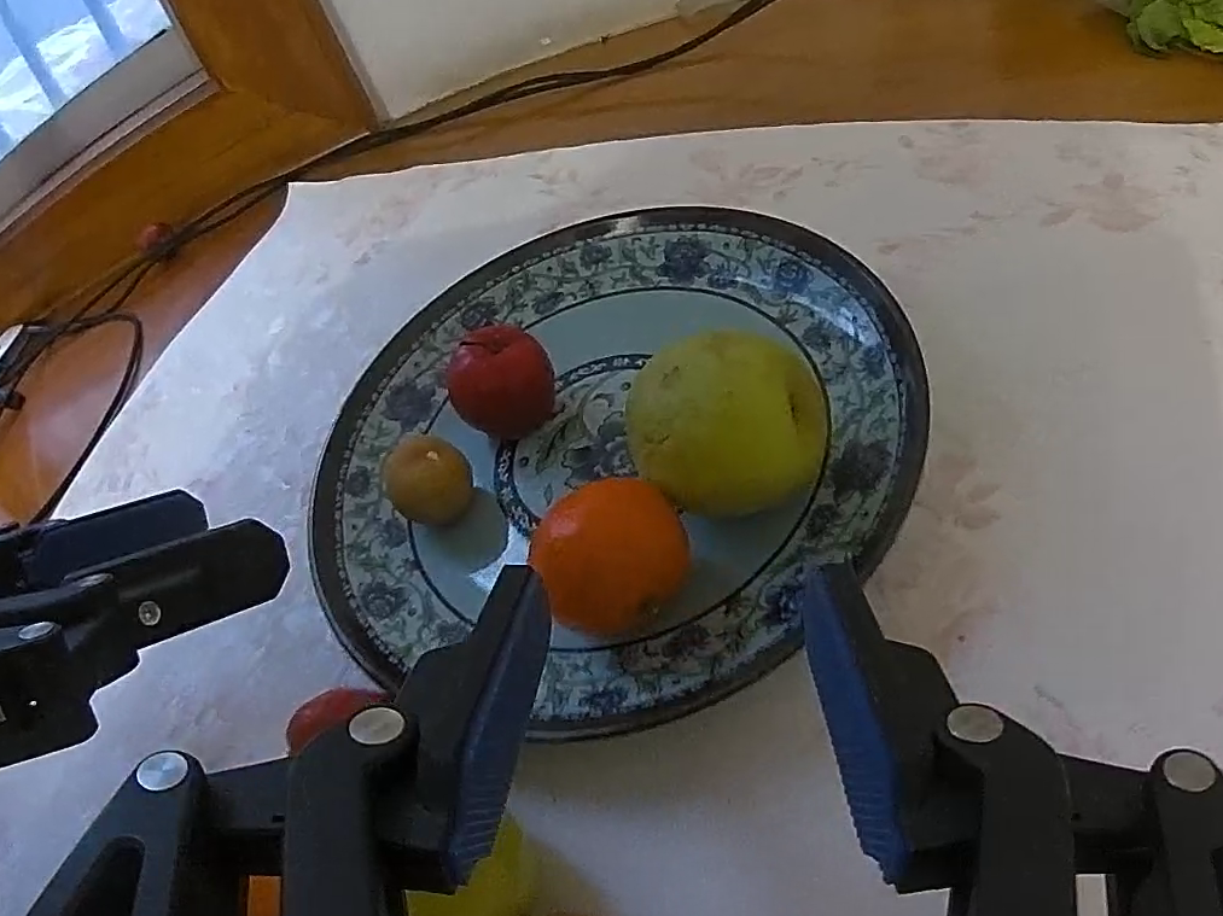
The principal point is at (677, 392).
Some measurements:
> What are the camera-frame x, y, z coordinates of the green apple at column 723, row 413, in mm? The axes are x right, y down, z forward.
(10, 4, 157)
